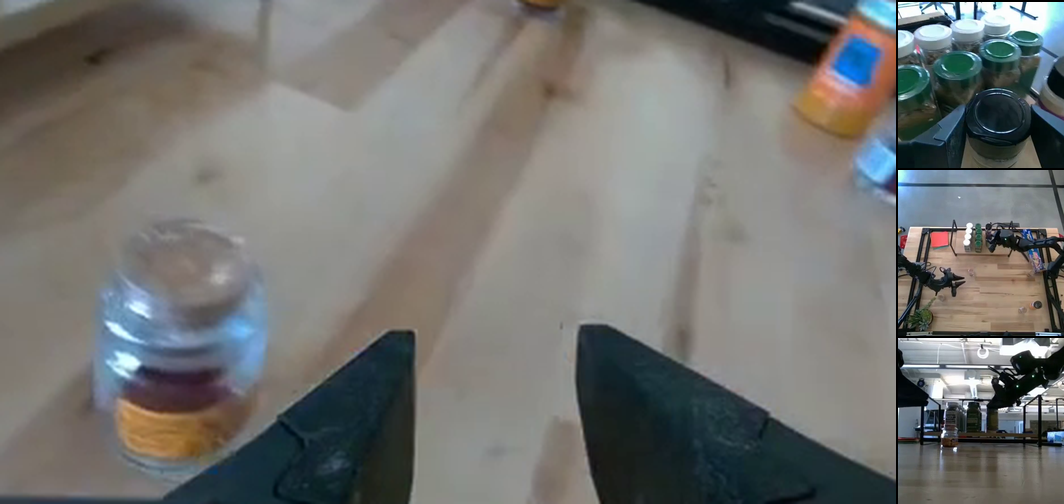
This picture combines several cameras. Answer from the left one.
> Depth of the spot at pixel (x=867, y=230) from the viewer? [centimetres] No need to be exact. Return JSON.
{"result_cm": 39}
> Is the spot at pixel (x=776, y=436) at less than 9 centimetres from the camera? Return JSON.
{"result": true}
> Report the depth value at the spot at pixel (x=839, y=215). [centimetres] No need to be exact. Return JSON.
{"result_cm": 40}
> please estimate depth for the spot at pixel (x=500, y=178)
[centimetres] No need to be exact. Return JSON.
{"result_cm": 34}
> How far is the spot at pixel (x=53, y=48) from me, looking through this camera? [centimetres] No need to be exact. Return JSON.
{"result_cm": 33}
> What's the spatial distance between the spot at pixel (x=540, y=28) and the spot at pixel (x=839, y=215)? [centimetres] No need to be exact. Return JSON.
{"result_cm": 22}
